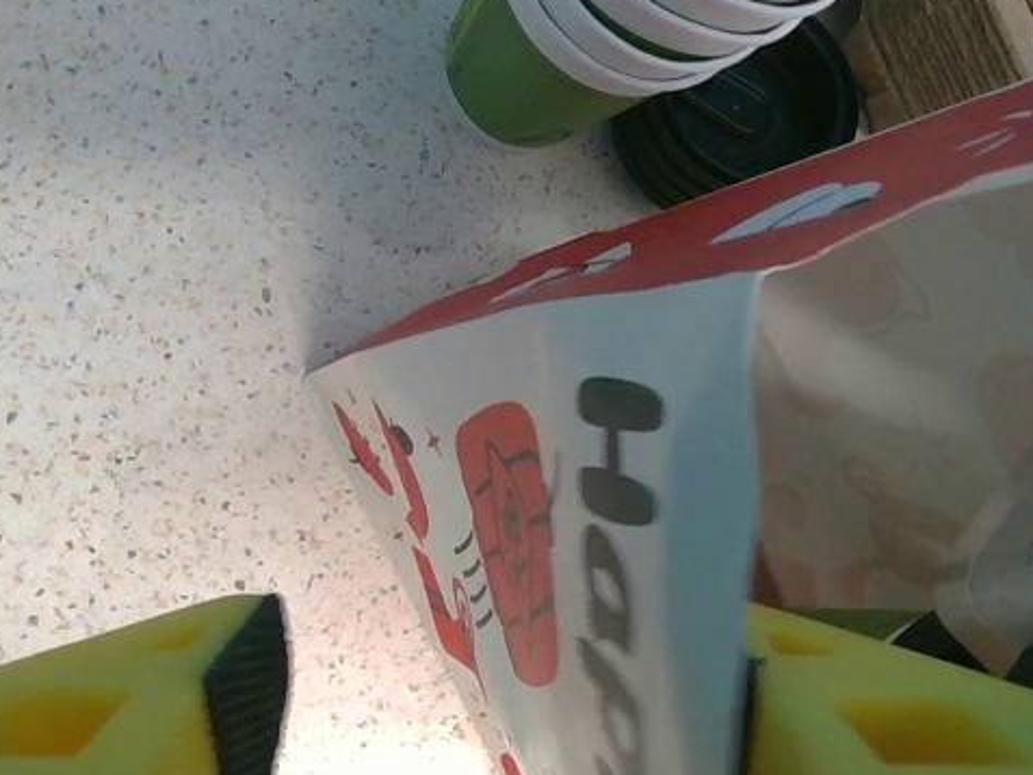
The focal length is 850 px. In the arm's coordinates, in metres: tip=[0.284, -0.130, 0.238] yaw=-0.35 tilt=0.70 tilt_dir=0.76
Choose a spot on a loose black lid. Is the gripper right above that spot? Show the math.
Loose black lid: pixel (741, 126)
Where the gripper would land: (262, 509)
Gap right in the image ≈ 0.179 m
Gap up in the image ≈ 0.152 m
Image right, in the arm's axes = (cos(yaw), sin(yaw)) = (cos(-0.35), sin(-0.35)) = (0.939, -0.343)
Image up, in the arm's axes = (-sin(yaw), cos(yaw)) = (0.343, 0.939)
Move = gap right × image right + gap up × image up = 0.179 × (0.939, -0.343) + 0.152 × (0.343, 0.939) = (0.220, 0.081) m
Target = tip + move = (0.284, -0.130) + (0.220, 0.081) = (0.504, -0.049) m
Length of the move = √(0.220² + 0.081²) = 0.234 m
Lined up (within 0.02 m)? 0.234 ≥ 0.02, so no
